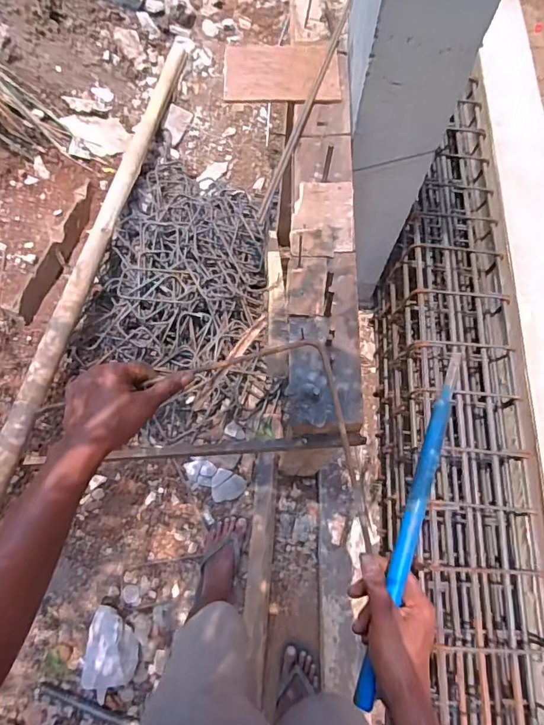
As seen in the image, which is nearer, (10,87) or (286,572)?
(286,572)

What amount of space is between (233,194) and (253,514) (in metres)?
1.241

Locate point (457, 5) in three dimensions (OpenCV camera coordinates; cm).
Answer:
(30.3, -58.3, 73.1)

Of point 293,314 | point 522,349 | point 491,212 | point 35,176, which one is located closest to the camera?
point 293,314

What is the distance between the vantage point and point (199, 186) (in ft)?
6.205

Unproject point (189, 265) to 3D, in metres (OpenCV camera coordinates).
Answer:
(-0.286, -0.335, 1.552)

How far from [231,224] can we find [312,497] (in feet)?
3.397

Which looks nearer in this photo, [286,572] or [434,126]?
[434,126]

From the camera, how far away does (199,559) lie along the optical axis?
4.527ft

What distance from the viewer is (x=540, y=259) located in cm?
126.8

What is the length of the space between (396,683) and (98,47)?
8.389 feet

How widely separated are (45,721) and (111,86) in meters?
2.345

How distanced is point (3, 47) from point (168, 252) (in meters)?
1.082

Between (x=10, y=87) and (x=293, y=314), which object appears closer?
(x=293, y=314)

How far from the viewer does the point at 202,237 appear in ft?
5.450

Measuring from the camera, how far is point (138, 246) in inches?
63.25

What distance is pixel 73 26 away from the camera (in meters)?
2.017

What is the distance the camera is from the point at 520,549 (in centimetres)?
101.5

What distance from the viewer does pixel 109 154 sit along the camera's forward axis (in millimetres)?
1870

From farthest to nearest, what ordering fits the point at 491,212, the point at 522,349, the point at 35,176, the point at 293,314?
the point at 35,176
the point at 491,212
the point at 522,349
the point at 293,314

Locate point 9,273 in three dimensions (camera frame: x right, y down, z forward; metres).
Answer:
(-0.826, -0.281, 1.412)

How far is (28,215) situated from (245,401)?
1019mm

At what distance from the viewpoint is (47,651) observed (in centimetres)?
120.9
